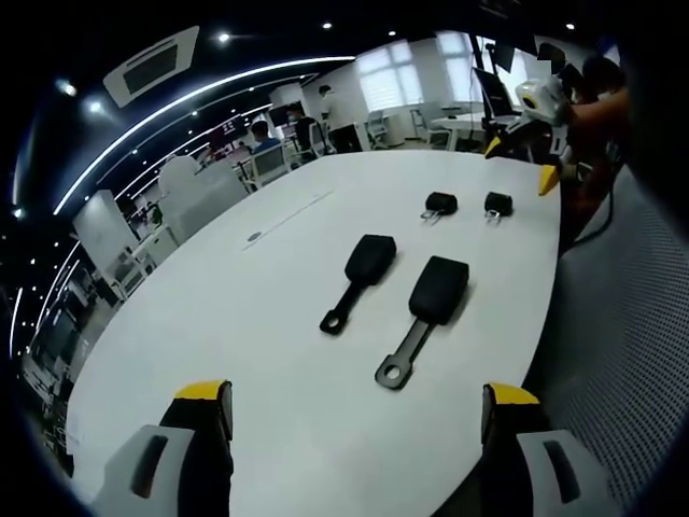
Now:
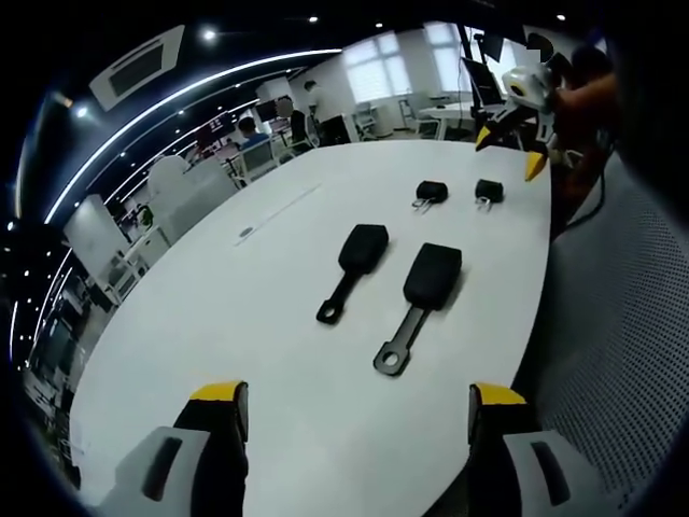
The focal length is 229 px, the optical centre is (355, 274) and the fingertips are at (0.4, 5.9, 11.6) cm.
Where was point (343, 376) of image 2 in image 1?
[345, 387]
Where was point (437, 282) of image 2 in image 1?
[443, 296]
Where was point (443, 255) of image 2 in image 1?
[450, 269]
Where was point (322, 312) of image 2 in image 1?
[326, 322]
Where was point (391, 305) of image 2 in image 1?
[396, 317]
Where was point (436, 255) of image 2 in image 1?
[443, 269]
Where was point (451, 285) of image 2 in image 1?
[457, 300]
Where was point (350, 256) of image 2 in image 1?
[356, 267]
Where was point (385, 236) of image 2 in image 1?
[393, 247]
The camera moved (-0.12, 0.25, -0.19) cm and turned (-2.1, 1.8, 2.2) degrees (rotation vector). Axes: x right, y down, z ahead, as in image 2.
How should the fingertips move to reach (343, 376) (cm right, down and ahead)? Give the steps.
Match in image 1: (345, 387)
Lens distortion: small
Corrected for the turn = (345, 387) rotated by (2.1, -1.8, -2.2) degrees = (342, 377)
Parallax in x = 342 − 343 = -1 px, too small to triangulate
Depth ≈ 20.6 cm
Right of the camera ≈ -1.1 cm
Down from the camera ≈ 9.8 cm
Offset = (right, down, depth) − fingertips = (-1.1, 9.8, 20.6) − (0.4, 5.9, 11.6) = (-1.5, 3.9, 9.0) cm
If I closed now, would that point be between the fingertips? no
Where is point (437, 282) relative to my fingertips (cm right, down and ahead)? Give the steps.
Match in image 1: (443, 296)
Lens distortion: small
Corrected for the turn = (443, 296) rotated by (2.1, -1.8, -2.2) degrees = (435, 284)
Parallax in x = 435 − 437 = -2 px, too small to triangulate
Depth ≈ 22.2 cm
Right of the camera ≈ 8.3 cm
Down from the camera ≈ 0.8 cm
Offset = (right, down, depth) − fingertips = (8.3, 0.8, 22.2) − (0.4, 5.9, 11.6) = (7.9, -5.1, 10.6) cm
If I closed now, would that point be between the fingertips? no
